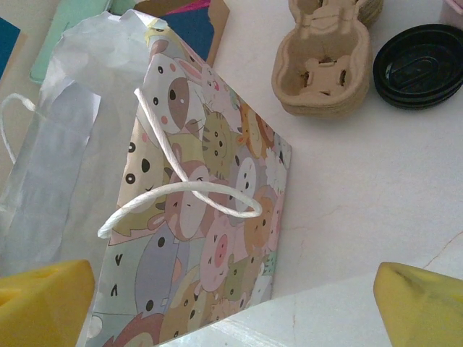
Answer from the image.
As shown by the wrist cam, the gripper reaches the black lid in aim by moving up.
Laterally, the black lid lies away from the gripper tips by 21 cm right.
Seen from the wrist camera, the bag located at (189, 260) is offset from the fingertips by 3 cm left.
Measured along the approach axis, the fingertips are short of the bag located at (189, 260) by 8 cm.
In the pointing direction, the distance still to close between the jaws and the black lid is 27 cm.
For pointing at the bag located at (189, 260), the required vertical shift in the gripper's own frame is down.
